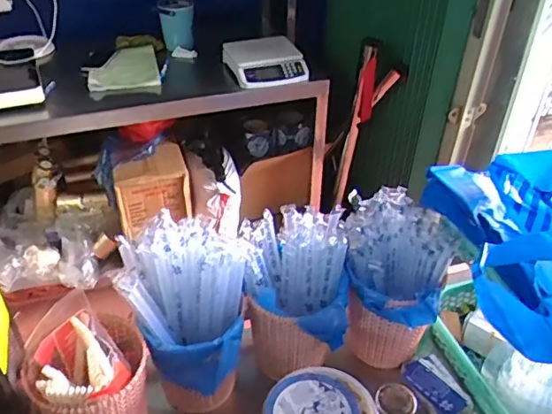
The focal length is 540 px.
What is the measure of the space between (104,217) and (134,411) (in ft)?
4.306

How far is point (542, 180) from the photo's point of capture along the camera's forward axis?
0.714 m

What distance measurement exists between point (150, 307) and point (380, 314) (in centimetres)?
30.9

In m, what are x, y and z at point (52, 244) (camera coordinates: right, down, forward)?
(-0.775, 0.130, 1.863)

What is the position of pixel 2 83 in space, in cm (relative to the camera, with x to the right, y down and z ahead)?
(-88.0, -39.6, 172.4)

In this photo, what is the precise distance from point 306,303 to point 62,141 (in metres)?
1.488

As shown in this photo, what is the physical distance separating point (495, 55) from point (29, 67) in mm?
1412

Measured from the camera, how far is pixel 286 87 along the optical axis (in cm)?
169.8

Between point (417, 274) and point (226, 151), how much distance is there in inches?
47.97

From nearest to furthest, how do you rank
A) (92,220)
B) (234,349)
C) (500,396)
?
1. (234,349)
2. (500,396)
3. (92,220)

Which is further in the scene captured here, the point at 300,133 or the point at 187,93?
the point at 300,133

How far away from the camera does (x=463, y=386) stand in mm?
786

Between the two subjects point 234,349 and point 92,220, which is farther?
point 92,220

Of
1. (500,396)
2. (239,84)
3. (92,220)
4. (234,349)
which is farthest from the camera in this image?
(92,220)

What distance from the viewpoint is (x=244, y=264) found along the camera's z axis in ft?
2.198

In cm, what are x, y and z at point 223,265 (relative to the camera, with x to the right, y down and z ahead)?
(-6.3, 7.1, 64.7)

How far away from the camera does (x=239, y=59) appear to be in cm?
168.2

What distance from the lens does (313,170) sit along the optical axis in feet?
6.656

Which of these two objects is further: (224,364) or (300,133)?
(300,133)

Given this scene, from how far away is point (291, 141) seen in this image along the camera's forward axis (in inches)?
80.42

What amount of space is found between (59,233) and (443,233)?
1495 millimetres

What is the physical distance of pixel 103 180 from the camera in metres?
1.800

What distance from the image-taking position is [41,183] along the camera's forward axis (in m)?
1.771
